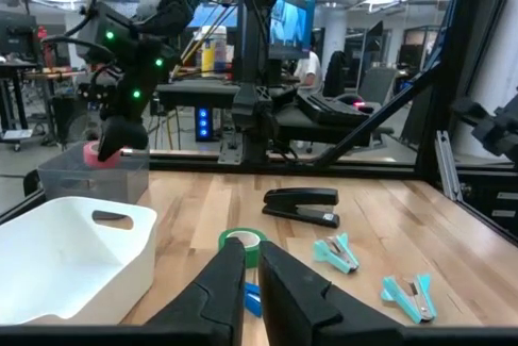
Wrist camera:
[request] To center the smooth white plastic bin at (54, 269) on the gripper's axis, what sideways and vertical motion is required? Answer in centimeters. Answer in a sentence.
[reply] To center the smooth white plastic bin at (54, 269) on the tool axis, the gripper moves 19.8 cm left and 15.6 cm down.
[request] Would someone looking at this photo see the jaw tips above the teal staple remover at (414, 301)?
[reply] Yes.
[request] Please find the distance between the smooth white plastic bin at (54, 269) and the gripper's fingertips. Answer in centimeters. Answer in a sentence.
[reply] The distance separating the smooth white plastic bin at (54, 269) from the fingertips is 34.7 cm.
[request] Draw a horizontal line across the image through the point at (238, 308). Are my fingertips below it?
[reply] No.
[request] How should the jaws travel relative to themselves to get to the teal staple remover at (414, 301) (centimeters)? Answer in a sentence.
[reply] In the tool frame, the teal staple remover at (414, 301) is offset from the fingertips by 19.9 cm right, 17.9 cm down and 21.3 cm forward.
